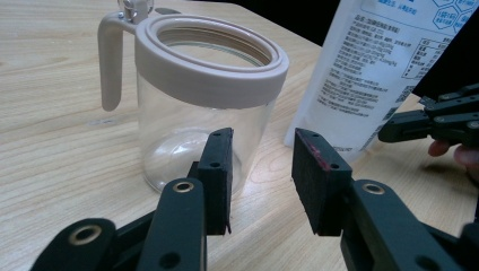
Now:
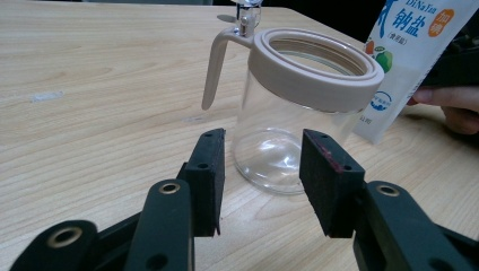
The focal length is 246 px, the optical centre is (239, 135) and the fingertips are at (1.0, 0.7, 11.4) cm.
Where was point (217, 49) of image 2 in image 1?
[105, 37]
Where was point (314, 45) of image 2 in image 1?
[220, 34]
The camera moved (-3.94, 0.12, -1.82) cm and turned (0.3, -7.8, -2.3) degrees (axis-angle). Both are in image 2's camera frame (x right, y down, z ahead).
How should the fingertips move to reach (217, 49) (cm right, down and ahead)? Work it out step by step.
In image 1: (105, 37)
Lens distortion: small
Without the rotation = (105, 37) rotated by (-0.3, 7.8, 2.3) degrees = (150, 40)
Disparity in x = 150 - 217 = -67 px
Pixels from centre = 150 - 239 = -89 px
Depth = (focal length · move right - pixels from centre · move ahead) / disparity = (246 · (-3.94) - (-89) · (-1.82)) / (-67) = (-969.24 - 161.98) / (-67) = -1131.22 / (-67) = 16.9 cm
Right of the camera = (x - centre x) · depth / focal length = (217 - 239) · 16.9 / 246 = -1.5 cm
Down from the camera = (y - centre y) · depth / focal length = (49 - 135) · 16.9 / 246 = -5.9 cm
Offset = (right, down, depth) - fingertips = (-1.5, -5.9, 16.9) - (1.0, 0.7, 11.4) = (-2.5, -6.6, 5.5) cm
Would closing now pinch that exact spot? no
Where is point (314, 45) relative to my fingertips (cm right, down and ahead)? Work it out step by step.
In image 1: (220, 34)
Lens distortion: small
Without the rotation = (220, 34) rotated by (-0.3, 7.8, 2.3) degrees = (258, 36)
Disparity in x = 258 - 314 = -56 px
Pixels from centre = 258 - 239 = 19 px
Depth = (focal length · move right - pixels from centre · move ahead) / disparity = (246 · (-3.94) - 19 · (-1.82)) / (-56) = (-969.24 - (-34.58)) / (-56) = -934.66 / (-56) = 16.7 cm
Right of the camera = (x - centre x) · depth / focal length = (314 - 239) · 16.7 / 246 = 5.1 cm
Down from the camera = (y - centre y) · depth / focal length = (45 - 135) · 16.7 / 246 = -6.1 cm
Offset = (right, down, depth) - fingertips = (5.1, -6.1, 16.7) - (1.0, 0.7, 11.4) = (4.1, -6.8, 5.3) cm
Would closing now pinch that exact spot? no
